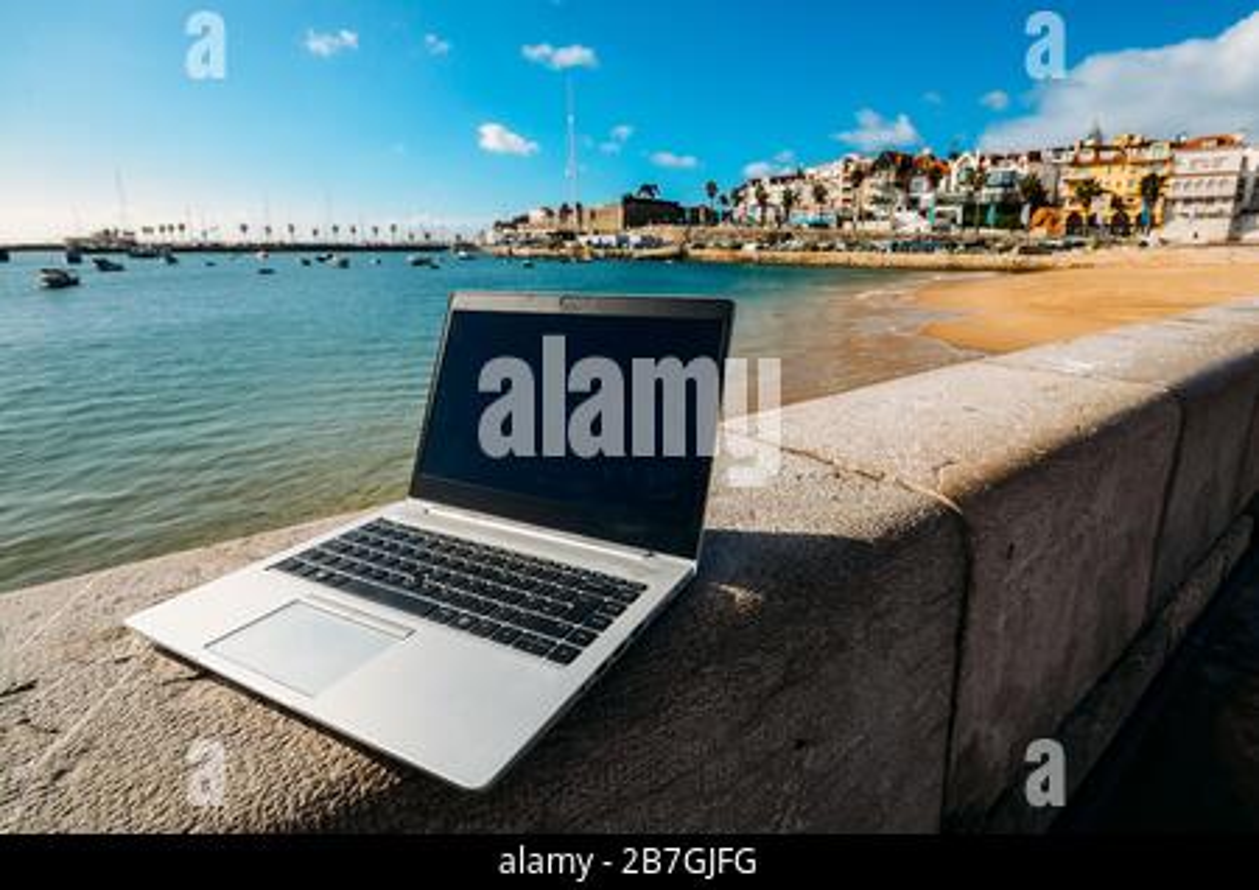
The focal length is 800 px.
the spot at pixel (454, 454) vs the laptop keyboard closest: The laptop keyboard.
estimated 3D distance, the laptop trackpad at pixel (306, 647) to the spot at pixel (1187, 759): 1112 millimetres.
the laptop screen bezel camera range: 705 millimetres.
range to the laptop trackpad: 501 millimetres.
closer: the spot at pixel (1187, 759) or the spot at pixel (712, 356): The spot at pixel (712, 356).
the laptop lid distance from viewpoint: 678 millimetres.
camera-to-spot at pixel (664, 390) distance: 651 millimetres.
